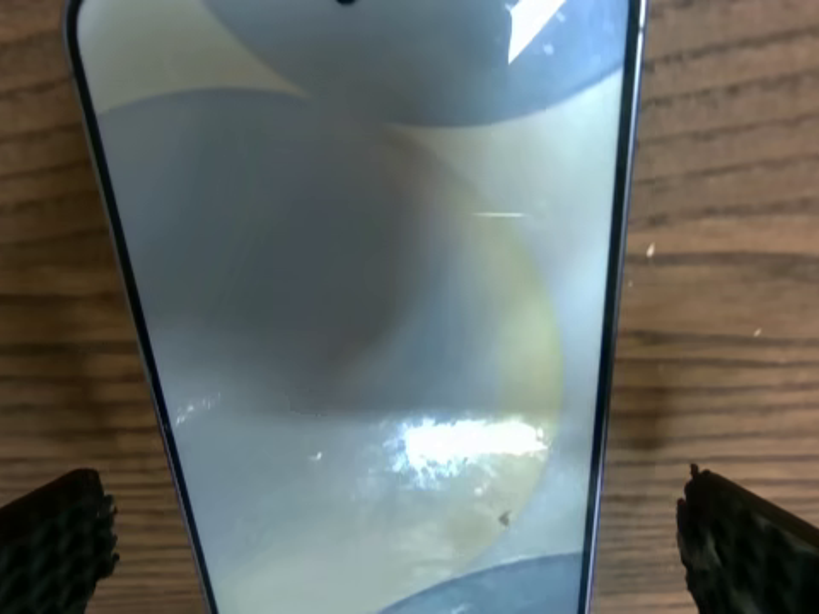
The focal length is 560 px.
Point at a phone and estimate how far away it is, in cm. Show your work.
Position in the image: (367, 292)
Endpoints: (132, 306), (616, 306)
Apparent size = 616 - 132 = 484 px
True size: about 7.8 cm
Distance from the camera = focal length * true size / apparent size = 560 * 7.8 / 484 = 9.0 cm
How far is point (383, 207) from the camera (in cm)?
8.2
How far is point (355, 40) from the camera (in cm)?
7.3
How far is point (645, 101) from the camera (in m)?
0.082
